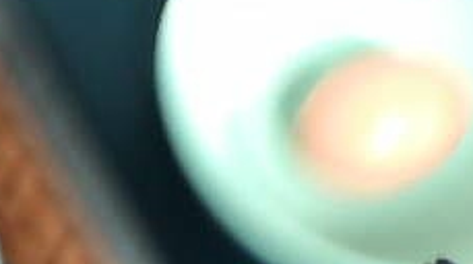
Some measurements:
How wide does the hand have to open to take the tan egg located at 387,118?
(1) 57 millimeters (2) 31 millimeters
1

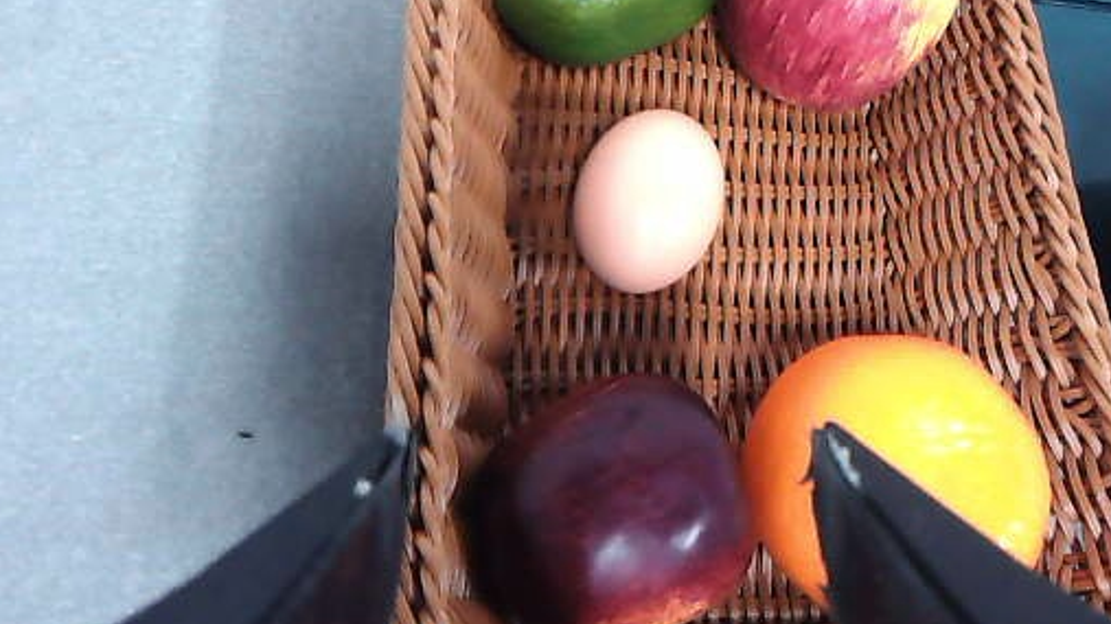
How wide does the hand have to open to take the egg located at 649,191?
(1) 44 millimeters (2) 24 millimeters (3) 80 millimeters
1

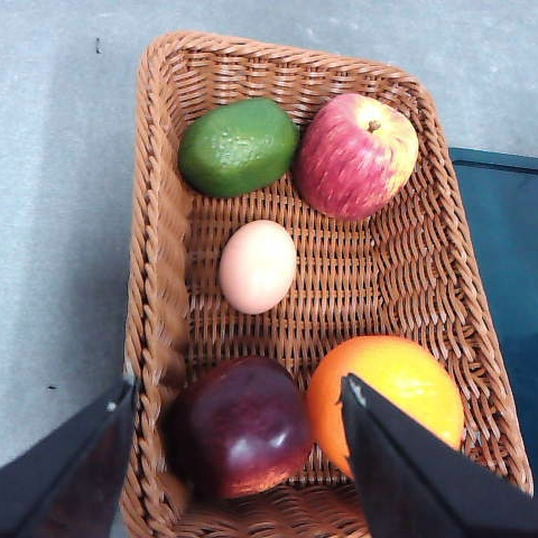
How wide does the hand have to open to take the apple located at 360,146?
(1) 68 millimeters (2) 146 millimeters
1

